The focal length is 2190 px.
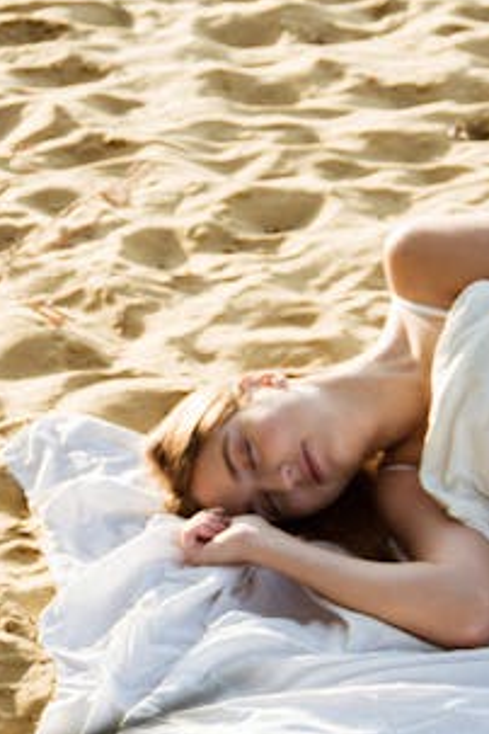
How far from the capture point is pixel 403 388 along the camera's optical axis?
2.90 meters

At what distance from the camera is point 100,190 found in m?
3.81

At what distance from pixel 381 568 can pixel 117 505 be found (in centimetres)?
42

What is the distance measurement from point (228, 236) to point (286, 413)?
919mm

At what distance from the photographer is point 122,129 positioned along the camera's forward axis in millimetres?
4017

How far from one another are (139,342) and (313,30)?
120cm

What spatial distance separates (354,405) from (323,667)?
36 cm

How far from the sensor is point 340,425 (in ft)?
9.31

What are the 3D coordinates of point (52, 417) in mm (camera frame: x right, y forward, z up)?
(-275, 3139, -72)

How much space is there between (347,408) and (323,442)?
65 millimetres

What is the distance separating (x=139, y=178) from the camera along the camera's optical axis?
3847 mm

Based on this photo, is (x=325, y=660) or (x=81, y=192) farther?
(x=81, y=192)

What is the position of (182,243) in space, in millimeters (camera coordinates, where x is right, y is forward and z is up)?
(-103, 3662, 206)

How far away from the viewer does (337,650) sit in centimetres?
273

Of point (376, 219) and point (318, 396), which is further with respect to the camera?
point (376, 219)

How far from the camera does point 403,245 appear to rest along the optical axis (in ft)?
9.38

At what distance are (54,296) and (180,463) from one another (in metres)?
0.72

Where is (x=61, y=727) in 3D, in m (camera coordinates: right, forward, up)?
(-0.21, 2.58, -0.42)

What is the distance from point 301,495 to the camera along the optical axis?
285 centimetres

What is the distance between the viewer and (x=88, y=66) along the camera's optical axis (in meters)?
4.28

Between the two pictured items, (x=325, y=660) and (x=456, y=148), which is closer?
(x=325, y=660)
